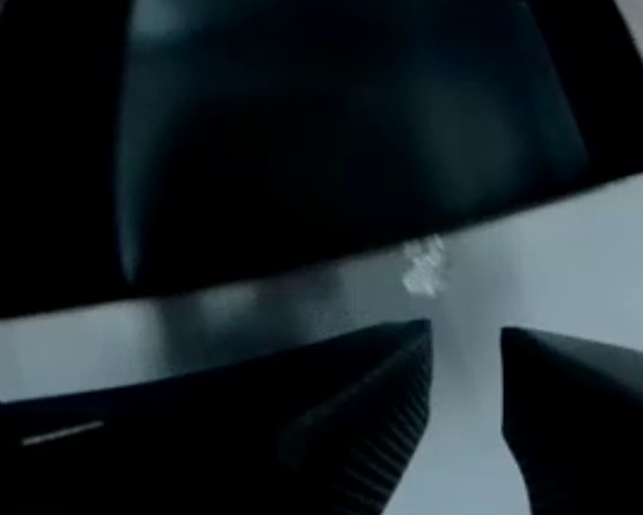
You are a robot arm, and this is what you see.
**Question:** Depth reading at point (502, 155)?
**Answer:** roughly 14.9cm

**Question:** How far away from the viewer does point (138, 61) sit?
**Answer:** roughly 13.7cm

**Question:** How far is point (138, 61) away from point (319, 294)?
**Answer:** roughly 11.6cm

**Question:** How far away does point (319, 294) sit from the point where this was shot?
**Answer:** roughly 13.9cm

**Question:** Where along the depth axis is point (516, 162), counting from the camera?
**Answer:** roughly 14.9cm

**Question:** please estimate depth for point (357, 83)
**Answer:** roughly 14.5cm

